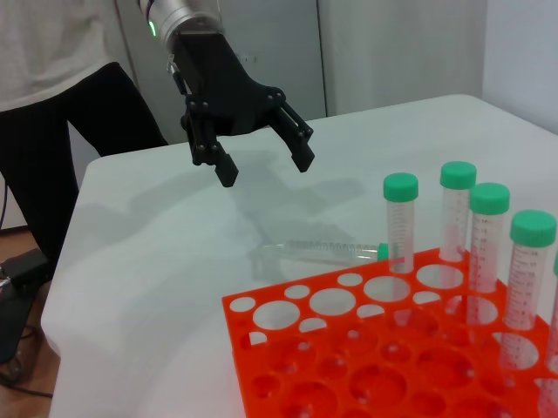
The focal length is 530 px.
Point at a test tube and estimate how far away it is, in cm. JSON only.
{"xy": [399, 185], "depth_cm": 32.3}
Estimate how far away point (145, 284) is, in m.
0.496
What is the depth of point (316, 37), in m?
2.218
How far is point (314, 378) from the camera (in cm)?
29.6
